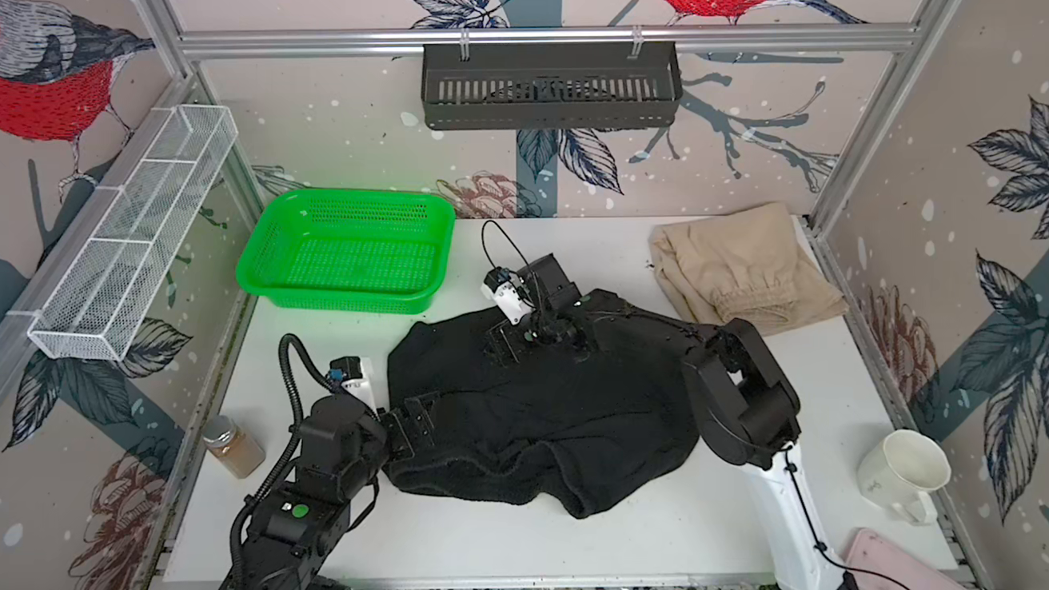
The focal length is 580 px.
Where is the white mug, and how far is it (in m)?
(897, 473), 0.780 m
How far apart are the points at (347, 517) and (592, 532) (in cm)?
38.4
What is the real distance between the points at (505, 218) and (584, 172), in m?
0.198
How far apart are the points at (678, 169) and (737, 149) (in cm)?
11.8
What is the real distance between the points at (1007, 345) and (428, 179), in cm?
97.7
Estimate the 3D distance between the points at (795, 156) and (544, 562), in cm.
88.6
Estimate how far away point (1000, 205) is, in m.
0.786
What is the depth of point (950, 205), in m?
0.908
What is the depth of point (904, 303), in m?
0.996
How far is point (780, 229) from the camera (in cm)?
115.0
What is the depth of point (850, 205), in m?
1.192
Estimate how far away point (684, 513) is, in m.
0.852
